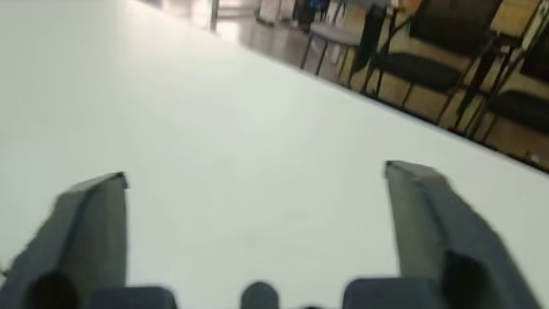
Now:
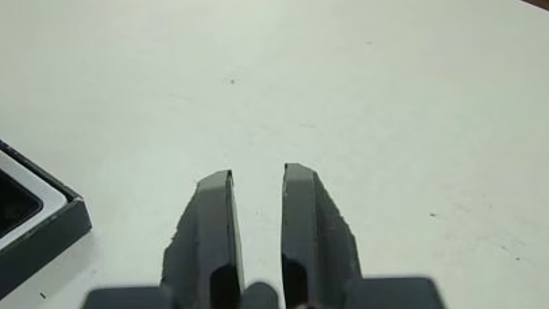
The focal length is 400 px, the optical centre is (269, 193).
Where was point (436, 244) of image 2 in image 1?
out of view
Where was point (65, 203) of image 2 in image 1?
out of view
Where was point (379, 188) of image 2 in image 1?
out of view
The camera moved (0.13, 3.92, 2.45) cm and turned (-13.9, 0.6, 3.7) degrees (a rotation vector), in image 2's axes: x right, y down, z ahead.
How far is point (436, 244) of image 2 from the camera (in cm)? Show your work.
In image 1: out of view, so can't triangulate
Depth ≈ 20.6 cm
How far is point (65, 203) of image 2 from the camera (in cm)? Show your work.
In image 1: out of view, so can't triangulate
Depth ≈ 16.4 cm
